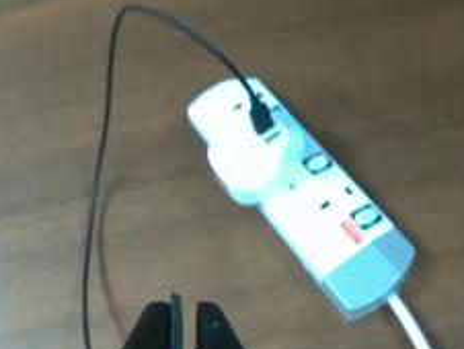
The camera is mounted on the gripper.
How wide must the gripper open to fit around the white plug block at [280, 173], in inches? Just about 2.6 inches.
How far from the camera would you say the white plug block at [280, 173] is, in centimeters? It's 47.5 centimeters away.
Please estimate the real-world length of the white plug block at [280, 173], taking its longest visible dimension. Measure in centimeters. Roughly 20.8 centimeters at its longest.
